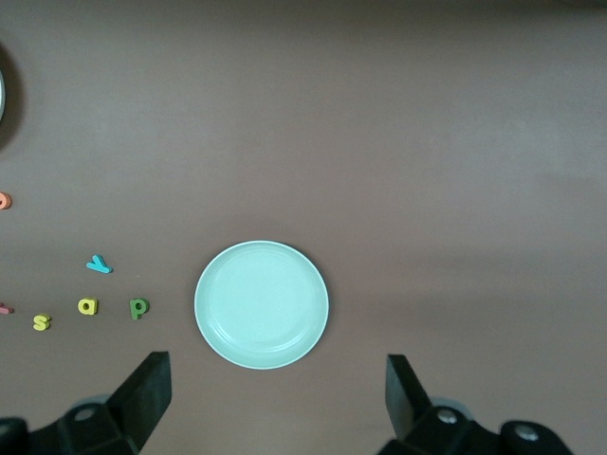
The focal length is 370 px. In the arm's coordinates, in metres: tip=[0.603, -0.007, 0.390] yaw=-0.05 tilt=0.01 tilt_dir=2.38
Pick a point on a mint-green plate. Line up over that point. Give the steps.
Mint-green plate: pixel (262, 298)
Going straight down, the gripper lands at: (299, 240)
Offset right in the image ≈ -0.058 m
Offset up in the image ≈ -0.087 m
Image right, in the arm's axes = (cos(yaw), sin(yaw)) = (cos(-0.05), sin(-0.05)) = (0.999, -0.050)
Image up, in the arm's axes = (-sin(yaw), cos(yaw)) = (0.050, 0.999)
Move = offset right · image right + offset up · image up = -0.058 · (0.999, -0.050) + (-0.087) · (0.050, 0.999) = (-0.062, -0.084) m
Goal = tip + move = (0.603, -0.007) + (-0.062, -0.084) = (0.541, -0.091) m
Length of the move = √((-0.062)² + (-0.084)²) = 0.104 m
Already lined up (within 0.02 m)? 0.104 ≥ 0.02, so no
